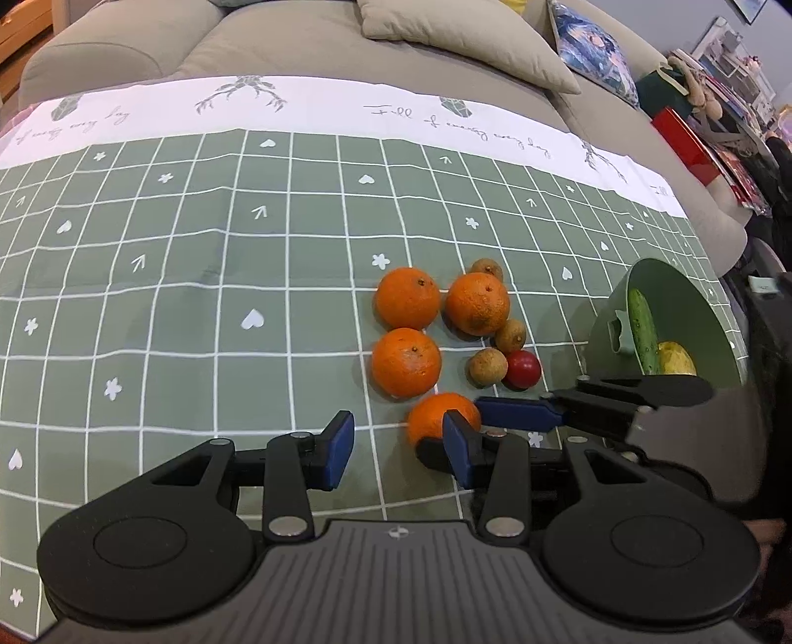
Which half, top or bottom, does the cucumber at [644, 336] occupy after the frame is given a three-quarter turn clockwise?
top
To widen the gap between the cucumber and the orange at [405, 358] by moving only the cucumber, should it be shoved right or left in the image?
right
Ranked by vertical place in the image, with rank 1 nearest the top edge, which of the brown kiwi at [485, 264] or the small brown fruit at [488, 367] has the higher-numbered rank?
the small brown fruit
